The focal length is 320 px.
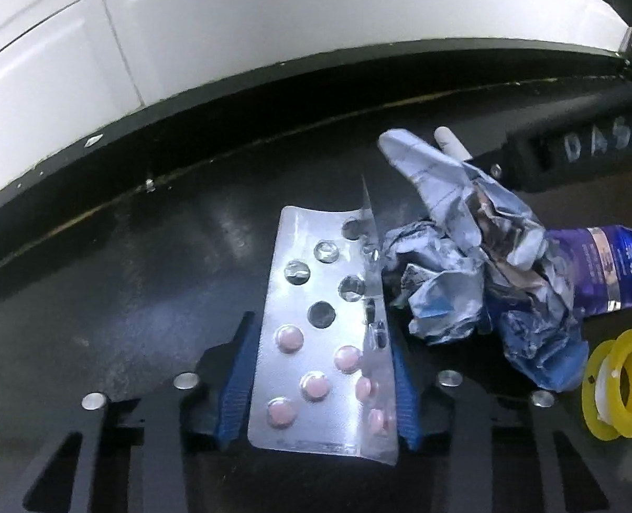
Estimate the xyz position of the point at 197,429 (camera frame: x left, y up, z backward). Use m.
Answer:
(0.028, -0.042, -0.066)

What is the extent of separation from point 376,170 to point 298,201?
0.152 ft

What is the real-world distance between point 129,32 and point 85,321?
14.4cm

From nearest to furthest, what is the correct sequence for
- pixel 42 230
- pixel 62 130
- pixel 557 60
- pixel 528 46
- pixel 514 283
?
pixel 514 283, pixel 62 130, pixel 42 230, pixel 528 46, pixel 557 60

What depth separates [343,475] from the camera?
101mm

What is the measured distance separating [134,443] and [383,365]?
8.3 centimetres

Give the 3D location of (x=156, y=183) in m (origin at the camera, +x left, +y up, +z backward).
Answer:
(0.093, 0.042, -0.168)

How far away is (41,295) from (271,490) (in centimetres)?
15.9

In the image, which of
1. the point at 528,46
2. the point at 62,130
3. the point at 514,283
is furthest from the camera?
the point at 528,46

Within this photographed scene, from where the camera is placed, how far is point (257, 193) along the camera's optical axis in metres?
0.163

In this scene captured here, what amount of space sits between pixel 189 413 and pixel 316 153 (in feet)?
0.486

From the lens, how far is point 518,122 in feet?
0.643

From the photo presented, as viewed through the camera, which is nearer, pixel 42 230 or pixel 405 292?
pixel 405 292

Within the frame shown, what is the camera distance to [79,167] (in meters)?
0.136

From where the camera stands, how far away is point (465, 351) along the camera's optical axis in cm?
12.2

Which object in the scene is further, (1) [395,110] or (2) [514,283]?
(1) [395,110]

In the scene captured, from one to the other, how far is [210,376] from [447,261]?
82 mm

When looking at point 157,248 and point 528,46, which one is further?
point 528,46

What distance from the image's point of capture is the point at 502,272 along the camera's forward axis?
3.73 inches

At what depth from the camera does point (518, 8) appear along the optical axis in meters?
0.169

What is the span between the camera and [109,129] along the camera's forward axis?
13.9cm

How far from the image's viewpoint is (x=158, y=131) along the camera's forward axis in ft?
0.479

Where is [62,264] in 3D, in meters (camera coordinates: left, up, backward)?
(0.146, -0.007, -0.144)
